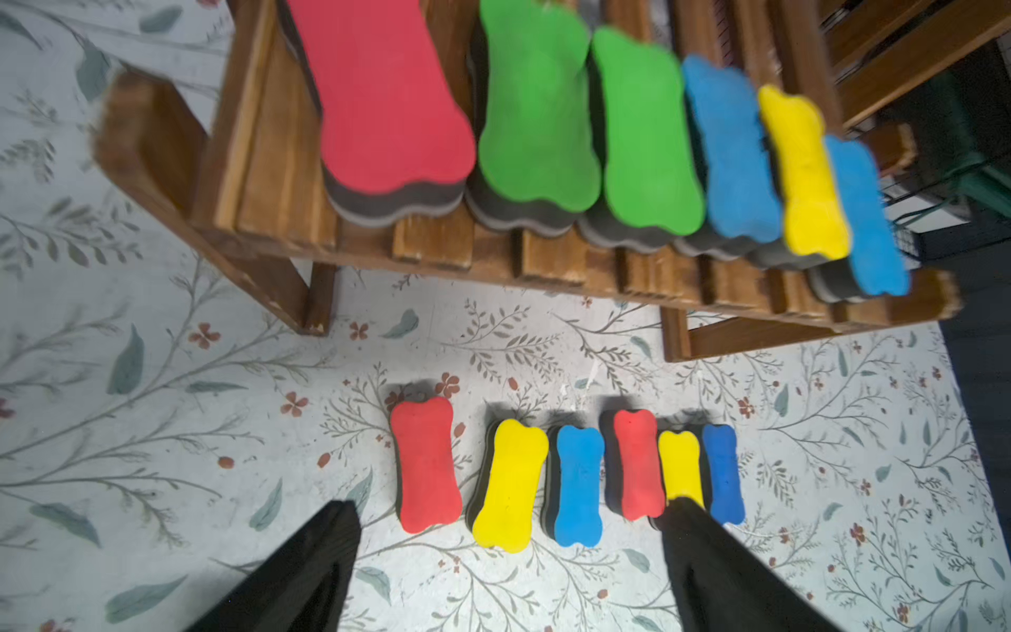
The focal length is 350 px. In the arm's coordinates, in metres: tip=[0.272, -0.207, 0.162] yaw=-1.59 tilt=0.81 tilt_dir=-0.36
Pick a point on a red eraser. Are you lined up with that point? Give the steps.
Red eraser: at (427, 465)
Where the gripper would land if lowered vertically: (436, 466)
Error right in the image ~ -0.005 m
Error up in the image ~ 0.000 m
Image right, in the arm's axes = (cos(yaw), sin(yaw)) = (cos(-1.59), sin(-1.59)) = (-0.019, -1.000)
Image up, in the arm's axes = (-sin(yaw), cos(yaw)) = (1.000, -0.019)
Move = error right * image right + error up * image up = -0.005 * (-0.019, -1.000) + 0.000 * (1.000, -0.019) = (0.000, 0.005) m
Target = tip + move = (0.272, -0.207) + (0.000, 0.005) = (0.272, -0.202) m
Length of the move = sqrt(0.000**2 + 0.005**2) = 0.005 m
Lined up (within 0.02 m)? 0.005 < 0.02, so yes
